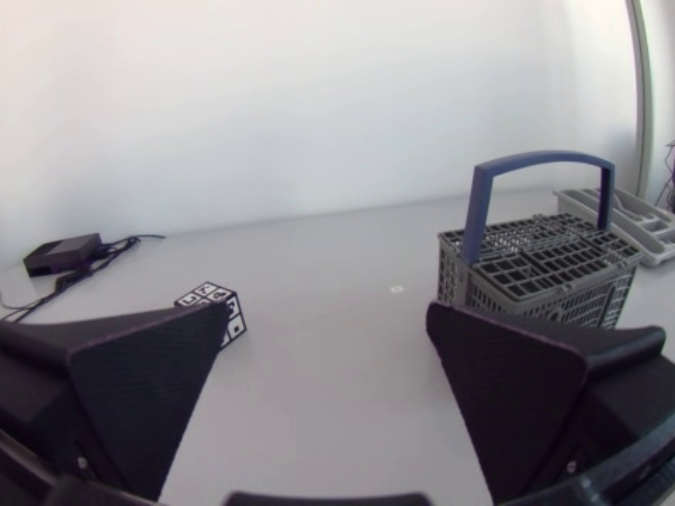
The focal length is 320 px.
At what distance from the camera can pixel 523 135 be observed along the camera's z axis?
2.632 ft

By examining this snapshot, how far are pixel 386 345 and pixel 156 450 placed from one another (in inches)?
12.77

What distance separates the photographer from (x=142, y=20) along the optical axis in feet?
1.700

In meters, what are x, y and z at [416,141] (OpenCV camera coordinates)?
(0.206, -0.284, 0.766)

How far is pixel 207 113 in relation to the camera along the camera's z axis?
0.657 metres

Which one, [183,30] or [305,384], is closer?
[305,384]

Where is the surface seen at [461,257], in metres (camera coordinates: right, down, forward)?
(0.114, 0.006, 0.277)

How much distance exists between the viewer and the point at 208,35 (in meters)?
0.576

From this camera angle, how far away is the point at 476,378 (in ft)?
0.250

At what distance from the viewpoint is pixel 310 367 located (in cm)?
33.7

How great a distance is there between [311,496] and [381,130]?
0.748 meters

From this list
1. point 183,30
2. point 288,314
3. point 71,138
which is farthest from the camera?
point 71,138

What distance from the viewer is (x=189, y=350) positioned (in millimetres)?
77

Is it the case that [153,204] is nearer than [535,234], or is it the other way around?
[535,234]

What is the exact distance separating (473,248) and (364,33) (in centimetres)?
64.2

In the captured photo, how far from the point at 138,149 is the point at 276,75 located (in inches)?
15.48

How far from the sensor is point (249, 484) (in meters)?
0.207

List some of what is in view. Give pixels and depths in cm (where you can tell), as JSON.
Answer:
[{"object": "basket", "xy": [540, 267], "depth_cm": 25.4}, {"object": "cube", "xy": [232, 321]}]
